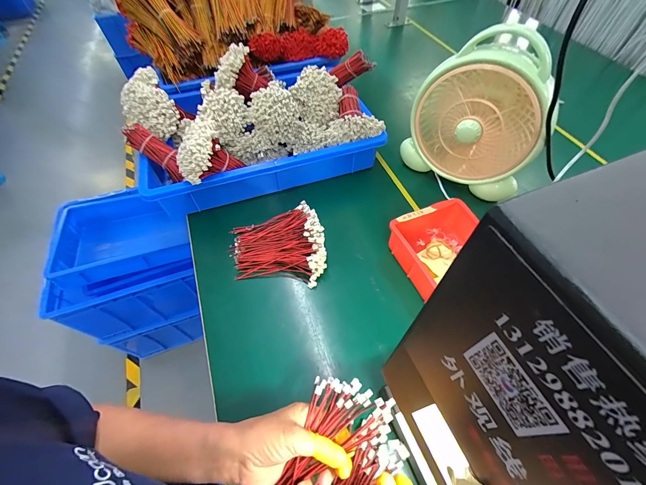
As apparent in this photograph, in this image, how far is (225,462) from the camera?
273 mm

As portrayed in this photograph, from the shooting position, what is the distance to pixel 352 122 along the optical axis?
532mm

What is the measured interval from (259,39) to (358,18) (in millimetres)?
729

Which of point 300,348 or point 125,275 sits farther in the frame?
point 125,275

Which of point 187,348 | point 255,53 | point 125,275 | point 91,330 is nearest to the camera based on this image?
point 255,53

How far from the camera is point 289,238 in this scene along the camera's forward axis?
0.47m

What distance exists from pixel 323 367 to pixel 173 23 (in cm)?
76.9

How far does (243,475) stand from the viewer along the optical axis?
0.27 metres

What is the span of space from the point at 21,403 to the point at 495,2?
1936 millimetres

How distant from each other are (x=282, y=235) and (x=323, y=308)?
135 mm

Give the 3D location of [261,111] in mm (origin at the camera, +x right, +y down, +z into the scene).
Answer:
(-108, -232, 524)

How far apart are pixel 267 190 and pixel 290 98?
166mm

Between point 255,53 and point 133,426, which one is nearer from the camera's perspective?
point 133,426

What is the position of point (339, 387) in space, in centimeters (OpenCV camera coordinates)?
(1.8, 16.0, 32.3)

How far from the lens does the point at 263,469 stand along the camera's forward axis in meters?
0.28

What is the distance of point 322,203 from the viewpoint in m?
0.58

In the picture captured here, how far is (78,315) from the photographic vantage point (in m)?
0.85

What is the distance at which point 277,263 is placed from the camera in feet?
1.52

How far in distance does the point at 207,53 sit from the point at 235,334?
610 mm

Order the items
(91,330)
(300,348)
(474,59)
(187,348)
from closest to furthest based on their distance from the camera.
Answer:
(300,348)
(474,59)
(91,330)
(187,348)

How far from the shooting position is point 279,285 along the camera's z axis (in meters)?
0.46

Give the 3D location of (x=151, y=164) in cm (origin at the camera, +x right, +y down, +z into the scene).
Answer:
(-29.7, -13.6, 51.8)

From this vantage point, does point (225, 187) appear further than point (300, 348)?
Yes
